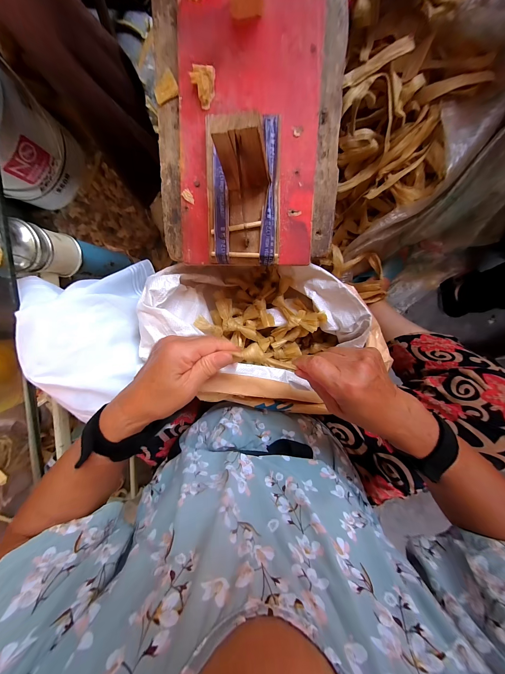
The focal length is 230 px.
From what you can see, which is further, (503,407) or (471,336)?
(471,336)

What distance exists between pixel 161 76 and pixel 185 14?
0.063 m

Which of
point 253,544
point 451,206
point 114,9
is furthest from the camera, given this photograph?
point 114,9

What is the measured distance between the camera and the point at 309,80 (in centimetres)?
26.3

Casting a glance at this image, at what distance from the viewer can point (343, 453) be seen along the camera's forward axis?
377 millimetres

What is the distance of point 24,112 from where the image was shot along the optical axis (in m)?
0.477

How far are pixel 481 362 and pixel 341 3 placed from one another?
51.9 cm

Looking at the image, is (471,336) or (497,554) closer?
(497,554)

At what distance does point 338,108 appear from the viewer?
27.5 cm

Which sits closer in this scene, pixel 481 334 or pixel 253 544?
pixel 253 544

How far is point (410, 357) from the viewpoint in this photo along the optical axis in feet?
1.514

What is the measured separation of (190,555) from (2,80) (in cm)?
83.1

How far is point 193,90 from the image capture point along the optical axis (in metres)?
0.271

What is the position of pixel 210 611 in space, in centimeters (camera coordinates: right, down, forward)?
(-2.9, 19.2, 16.1)

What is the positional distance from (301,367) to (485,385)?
0.317m

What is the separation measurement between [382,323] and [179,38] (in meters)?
0.586

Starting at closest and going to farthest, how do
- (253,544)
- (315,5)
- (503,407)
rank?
(253,544)
(315,5)
(503,407)

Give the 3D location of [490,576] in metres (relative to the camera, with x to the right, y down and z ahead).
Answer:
(0.211, 0.212, 0.203)

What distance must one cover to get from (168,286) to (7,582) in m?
0.321

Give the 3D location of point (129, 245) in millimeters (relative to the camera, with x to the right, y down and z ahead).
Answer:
(-375, -280, 700)

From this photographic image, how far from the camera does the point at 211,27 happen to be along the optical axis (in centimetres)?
25.9

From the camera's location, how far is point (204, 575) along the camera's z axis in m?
0.178

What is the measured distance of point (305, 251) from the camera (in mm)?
295
